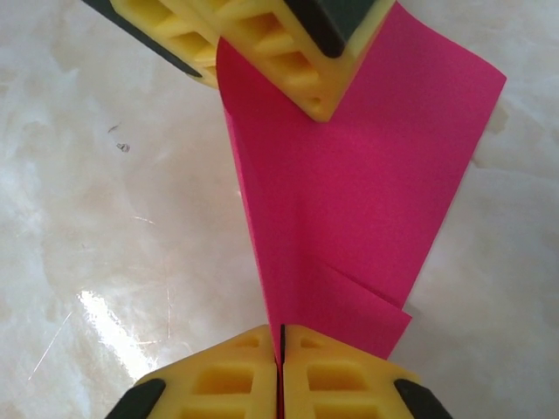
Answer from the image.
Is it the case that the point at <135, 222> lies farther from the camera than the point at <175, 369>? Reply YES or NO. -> YES.
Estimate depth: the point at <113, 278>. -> 123 mm.
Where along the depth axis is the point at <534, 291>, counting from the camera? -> 111 mm.
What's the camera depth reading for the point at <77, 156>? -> 136 mm.
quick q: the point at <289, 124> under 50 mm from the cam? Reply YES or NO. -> NO.
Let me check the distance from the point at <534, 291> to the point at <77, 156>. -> 173 mm.
